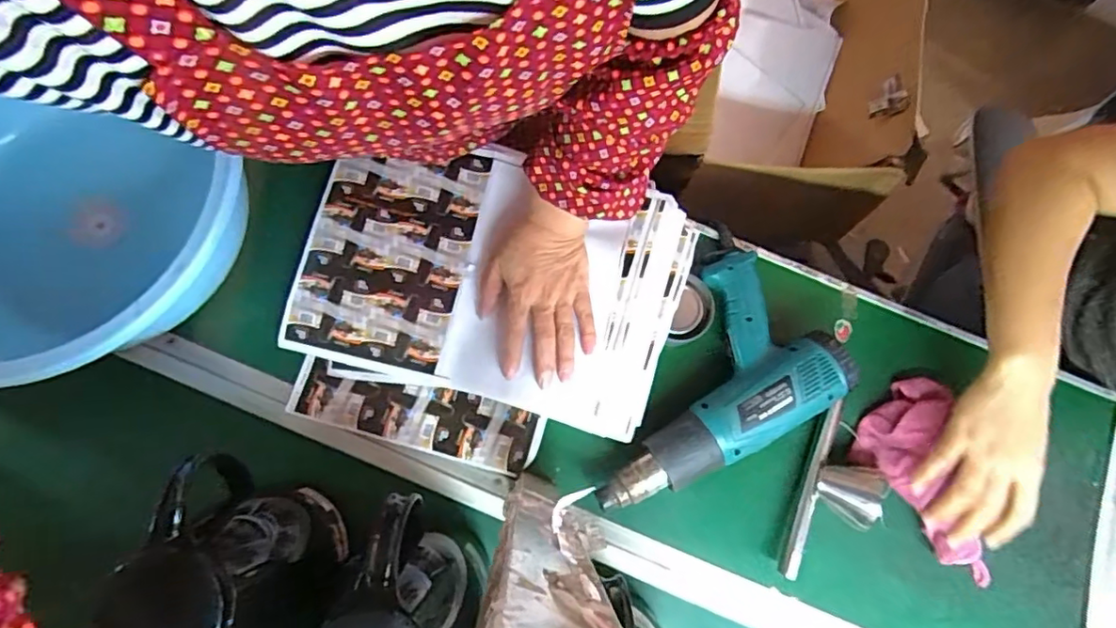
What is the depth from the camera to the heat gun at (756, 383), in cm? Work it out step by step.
Opposite edges: (595, 496), (841, 343)
True span across the view ≈ 29.2 cm
Span in the image = √((841 − 595)² + (496 − 343)²) = 290 px
Focal length ≈ 580 px
Distance from the camera = focal length × true span / span in the image = 580 × 29.2 / 290 = 58.4 cm
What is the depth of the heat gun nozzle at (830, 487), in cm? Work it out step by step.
Opposite edges: (841, 401), (792, 580)
True span across the view ≈ 18.5 cm
Span in the image = √((841 − 792)² + (580 − 401)²) = 186 px
Distance from the camera = focal length × true span / span in the image = 580 × 18.5 / 186 = 57.7 cm
